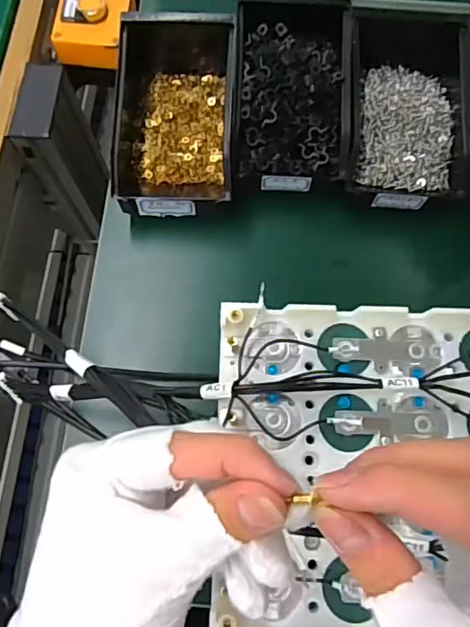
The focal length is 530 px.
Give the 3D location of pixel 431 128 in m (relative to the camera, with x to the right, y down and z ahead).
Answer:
(0.177, -0.166, 0.477)

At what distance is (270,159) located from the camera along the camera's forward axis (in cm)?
46.8

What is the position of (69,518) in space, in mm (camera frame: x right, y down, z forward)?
(-62, 76, 200)

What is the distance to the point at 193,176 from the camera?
19.64 inches

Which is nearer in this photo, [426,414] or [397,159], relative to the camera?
[426,414]

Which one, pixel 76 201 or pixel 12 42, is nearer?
pixel 12 42

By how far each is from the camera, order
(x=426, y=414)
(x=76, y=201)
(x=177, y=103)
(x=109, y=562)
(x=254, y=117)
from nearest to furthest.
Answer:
(x=109, y=562) < (x=426, y=414) < (x=254, y=117) < (x=177, y=103) < (x=76, y=201)

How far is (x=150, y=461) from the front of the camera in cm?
19.3

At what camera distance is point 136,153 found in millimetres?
511

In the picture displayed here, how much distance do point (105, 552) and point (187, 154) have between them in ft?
1.29

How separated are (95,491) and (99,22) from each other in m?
0.49

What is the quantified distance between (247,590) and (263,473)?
1.67 inches

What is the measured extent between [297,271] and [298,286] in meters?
0.01

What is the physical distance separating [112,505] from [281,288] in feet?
1.11

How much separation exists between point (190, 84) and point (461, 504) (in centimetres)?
48.1

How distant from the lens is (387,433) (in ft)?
1.00

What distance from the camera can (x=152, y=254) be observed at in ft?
1.66

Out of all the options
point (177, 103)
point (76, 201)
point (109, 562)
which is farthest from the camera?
point (76, 201)

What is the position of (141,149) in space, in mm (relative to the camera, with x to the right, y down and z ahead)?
(-90, -158, 510)

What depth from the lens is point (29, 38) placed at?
529mm

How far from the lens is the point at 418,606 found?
0.17 meters

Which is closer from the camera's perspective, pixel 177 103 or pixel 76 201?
pixel 177 103

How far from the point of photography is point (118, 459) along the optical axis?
198mm
